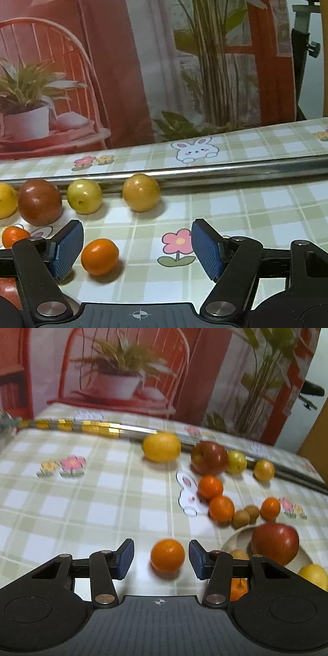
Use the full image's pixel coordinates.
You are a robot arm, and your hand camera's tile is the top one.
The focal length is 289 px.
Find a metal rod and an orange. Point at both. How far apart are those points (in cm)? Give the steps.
Metal rod: pixel (265, 173), depth ≈ 34.2 cm
Orange: pixel (99, 256), depth ≈ 26.8 cm
Gap in the image plane ≈ 21.4 cm
Depth gap = 34.2 - 26.8 = 7.4 cm
Distance = √(gap in the image plane² + depth gap²) = √(21.4² + 7.4²) = 22.6 cm
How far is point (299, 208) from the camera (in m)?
0.29
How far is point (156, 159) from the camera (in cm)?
48.0
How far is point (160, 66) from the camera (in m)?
0.66
